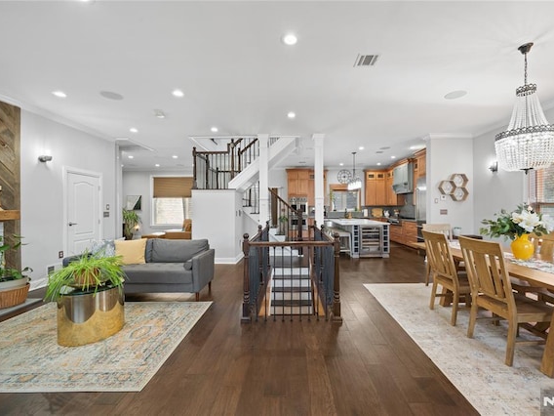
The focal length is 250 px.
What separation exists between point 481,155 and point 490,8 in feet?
14.2

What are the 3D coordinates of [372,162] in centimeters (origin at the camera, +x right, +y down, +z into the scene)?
(351, -167, 910)

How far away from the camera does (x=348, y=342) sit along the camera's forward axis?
8.03ft

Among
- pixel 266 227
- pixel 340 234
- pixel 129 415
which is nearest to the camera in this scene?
pixel 129 415

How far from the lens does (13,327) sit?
115 inches

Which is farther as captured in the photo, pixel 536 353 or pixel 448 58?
pixel 448 58

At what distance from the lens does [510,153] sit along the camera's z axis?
2.60m

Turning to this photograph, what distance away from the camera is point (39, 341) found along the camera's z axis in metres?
2.62

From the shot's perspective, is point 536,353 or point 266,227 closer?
point 536,353

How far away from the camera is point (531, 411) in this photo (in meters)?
1.53

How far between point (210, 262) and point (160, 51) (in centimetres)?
281

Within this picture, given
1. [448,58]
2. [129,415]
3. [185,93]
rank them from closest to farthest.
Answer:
[129,415] → [448,58] → [185,93]

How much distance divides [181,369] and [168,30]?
9.95 feet

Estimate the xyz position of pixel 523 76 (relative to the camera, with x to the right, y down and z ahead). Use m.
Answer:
(3.16, -1.68, 3.06)

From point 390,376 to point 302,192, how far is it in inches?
312

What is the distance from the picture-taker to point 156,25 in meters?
2.40

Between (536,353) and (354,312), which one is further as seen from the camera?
(354,312)

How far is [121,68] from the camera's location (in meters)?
3.15

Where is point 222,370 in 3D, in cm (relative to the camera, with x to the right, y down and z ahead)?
(-44, 133, 209)

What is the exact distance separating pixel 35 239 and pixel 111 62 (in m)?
3.44

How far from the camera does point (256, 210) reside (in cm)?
737

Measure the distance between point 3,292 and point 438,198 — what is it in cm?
773

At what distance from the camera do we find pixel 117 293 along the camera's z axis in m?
2.74
